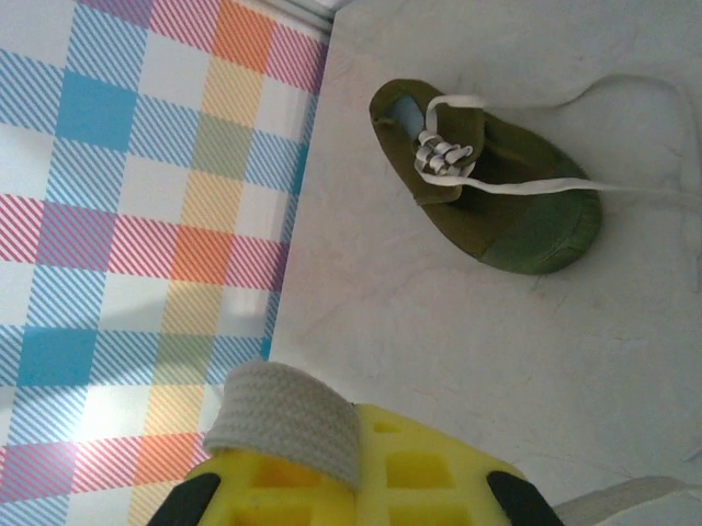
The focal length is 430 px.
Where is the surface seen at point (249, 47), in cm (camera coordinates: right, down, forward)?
(-15.1, -34.1, 67.3)

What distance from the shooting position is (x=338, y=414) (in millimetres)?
75

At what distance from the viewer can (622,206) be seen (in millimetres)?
275

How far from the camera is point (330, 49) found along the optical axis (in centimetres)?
66.7

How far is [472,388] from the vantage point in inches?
14.00

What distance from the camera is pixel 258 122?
2.294 feet

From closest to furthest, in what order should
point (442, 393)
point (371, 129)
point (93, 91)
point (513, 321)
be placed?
point (513, 321) → point (442, 393) → point (371, 129) → point (93, 91)

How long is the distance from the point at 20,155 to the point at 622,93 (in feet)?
2.156

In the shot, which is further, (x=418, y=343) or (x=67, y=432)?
(x=67, y=432)

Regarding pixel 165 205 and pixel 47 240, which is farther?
pixel 165 205

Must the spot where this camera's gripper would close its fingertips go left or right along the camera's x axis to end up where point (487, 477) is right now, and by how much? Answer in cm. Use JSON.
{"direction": "right", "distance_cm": 1.9}

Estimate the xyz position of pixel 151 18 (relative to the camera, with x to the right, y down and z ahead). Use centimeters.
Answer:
(-27.2, -34.6, 59.8)

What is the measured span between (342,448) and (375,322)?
41.0cm

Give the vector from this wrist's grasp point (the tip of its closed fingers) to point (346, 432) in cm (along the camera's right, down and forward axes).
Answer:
(-0.1, -0.6, -1.9)

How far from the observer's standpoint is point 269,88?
70.0cm

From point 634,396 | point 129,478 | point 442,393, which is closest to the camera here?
point 634,396

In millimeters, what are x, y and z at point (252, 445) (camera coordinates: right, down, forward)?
(-14, 28, 66)

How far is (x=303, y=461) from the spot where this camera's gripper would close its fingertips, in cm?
2.8

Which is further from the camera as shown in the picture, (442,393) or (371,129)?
(371,129)

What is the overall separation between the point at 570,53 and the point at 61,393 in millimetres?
736

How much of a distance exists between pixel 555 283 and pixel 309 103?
1.848 feet

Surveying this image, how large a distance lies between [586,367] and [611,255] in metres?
0.075

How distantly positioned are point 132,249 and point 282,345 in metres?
0.266

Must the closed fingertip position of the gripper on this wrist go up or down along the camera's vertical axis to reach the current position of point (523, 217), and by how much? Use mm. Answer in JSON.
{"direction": "up", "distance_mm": 67}

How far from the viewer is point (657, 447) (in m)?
0.241

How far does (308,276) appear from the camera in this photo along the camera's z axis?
2.053ft

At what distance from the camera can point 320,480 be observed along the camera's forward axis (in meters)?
0.069
